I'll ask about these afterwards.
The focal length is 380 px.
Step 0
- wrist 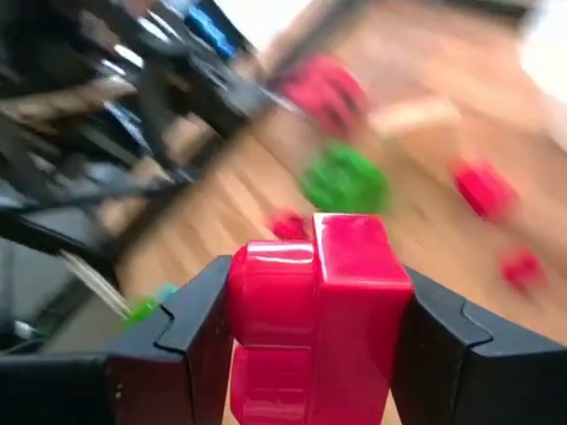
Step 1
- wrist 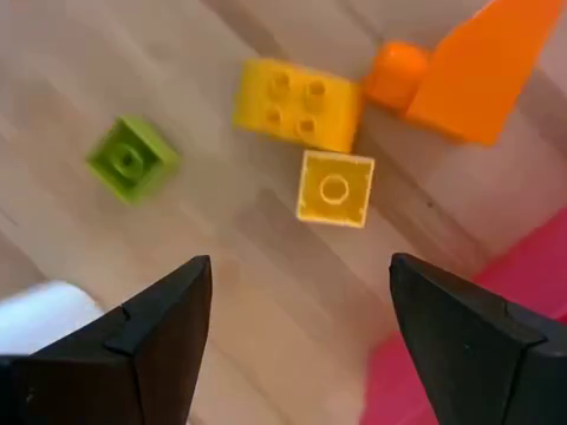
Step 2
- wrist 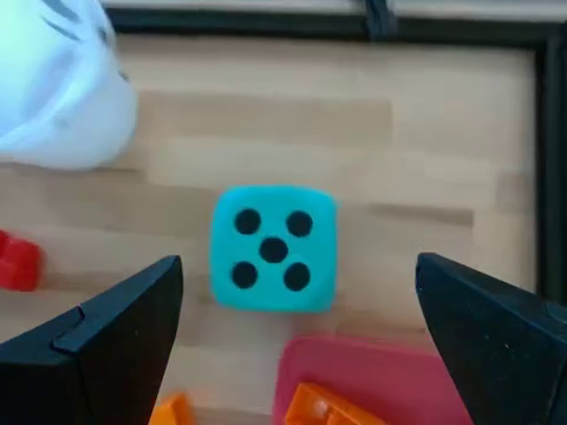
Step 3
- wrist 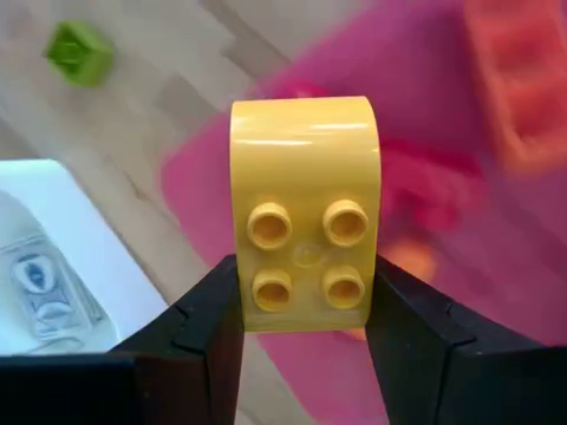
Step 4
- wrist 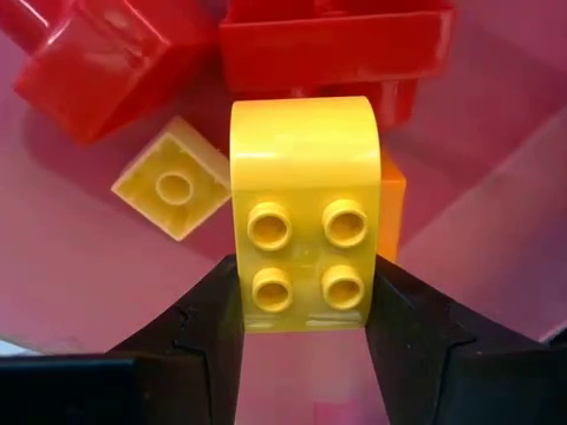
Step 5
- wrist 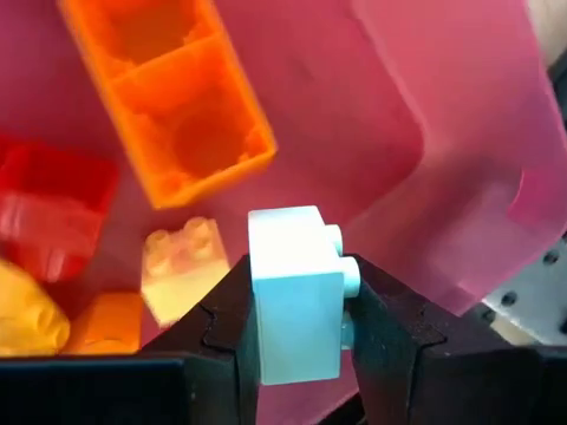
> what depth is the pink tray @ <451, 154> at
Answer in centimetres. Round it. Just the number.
18
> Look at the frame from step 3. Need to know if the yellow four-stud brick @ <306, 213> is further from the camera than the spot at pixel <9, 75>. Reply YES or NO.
NO
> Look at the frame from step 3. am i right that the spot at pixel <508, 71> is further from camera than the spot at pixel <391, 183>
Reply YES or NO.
NO
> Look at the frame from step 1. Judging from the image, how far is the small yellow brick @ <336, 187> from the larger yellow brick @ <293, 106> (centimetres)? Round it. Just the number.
4
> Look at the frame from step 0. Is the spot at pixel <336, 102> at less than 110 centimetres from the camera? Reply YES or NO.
YES
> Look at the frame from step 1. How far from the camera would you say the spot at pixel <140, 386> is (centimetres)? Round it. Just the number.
6
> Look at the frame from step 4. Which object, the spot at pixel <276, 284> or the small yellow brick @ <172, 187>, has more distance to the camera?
small yellow brick @ <172, 187>
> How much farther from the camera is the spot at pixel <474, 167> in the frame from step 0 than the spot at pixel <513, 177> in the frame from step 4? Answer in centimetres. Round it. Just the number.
26
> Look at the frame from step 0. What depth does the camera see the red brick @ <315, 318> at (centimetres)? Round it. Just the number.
8
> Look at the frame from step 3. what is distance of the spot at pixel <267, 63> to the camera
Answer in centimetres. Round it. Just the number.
24
